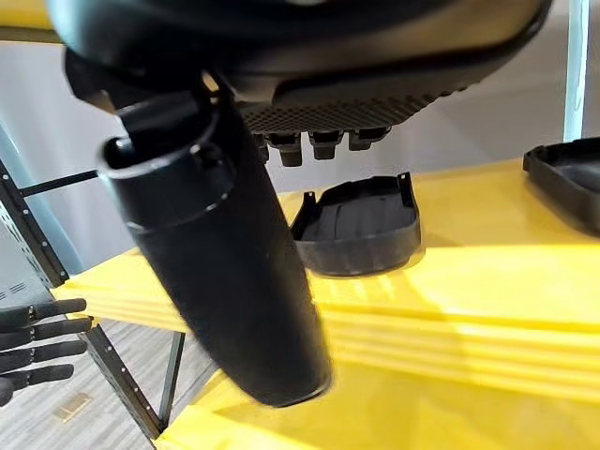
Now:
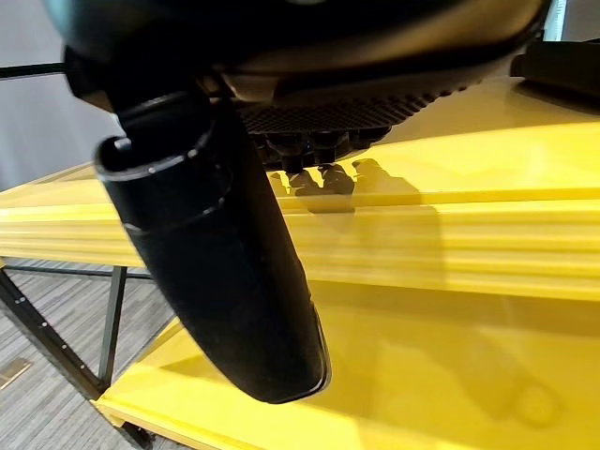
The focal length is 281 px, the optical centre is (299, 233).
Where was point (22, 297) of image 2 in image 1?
[110, 346]
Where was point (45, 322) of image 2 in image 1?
[124, 368]
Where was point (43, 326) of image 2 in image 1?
[122, 371]
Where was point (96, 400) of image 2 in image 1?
[155, 439]
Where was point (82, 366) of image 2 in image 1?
[148, 407]
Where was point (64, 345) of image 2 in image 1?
[136, 388]
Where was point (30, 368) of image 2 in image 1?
[90, 403]
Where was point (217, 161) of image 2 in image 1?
on the gripper
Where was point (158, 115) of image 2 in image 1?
on the gripper
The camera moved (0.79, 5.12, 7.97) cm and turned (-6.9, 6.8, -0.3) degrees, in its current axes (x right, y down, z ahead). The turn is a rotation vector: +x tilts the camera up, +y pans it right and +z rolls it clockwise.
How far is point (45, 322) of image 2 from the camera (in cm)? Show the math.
Same point in image 1: (124, 368)
Lens distortion: small
Without the rotation = (124, 368) rotated by (6.9, -6.8, 0.3) degrees = (84, 337)
Parallax in x = 84 - 45 = 39 px
Pixels from centre = 84 - 299 = -215 px
Depth = (focal length * move right - pixels from centre * move ahead) / parallax = (281 * 0.79 - (-215) * 7.97) / 39 = (221.99 - (-1713.55)) / 39 = 1935.54 / 39 = 49.6 cm
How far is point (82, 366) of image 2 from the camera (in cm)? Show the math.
Same point in image 1: (148, 407)
Lens distortion: small
Without the rotation = (148, 407) rotated by (6.9, -6.8, 0.3) degrees = (113, 373)
Parallax in x = 113 - 82 = 31 px
Pixels from centre = 113 - 299 = -186 px
Depth = (focal length * move right - pixels from centre * move ahead) / parallax = (281 * 0.79 - (-186) * 7.97) / 31 = (221.99 - (-1482.42)) / 31 = 1704.41 / 31 = 55.0 cm
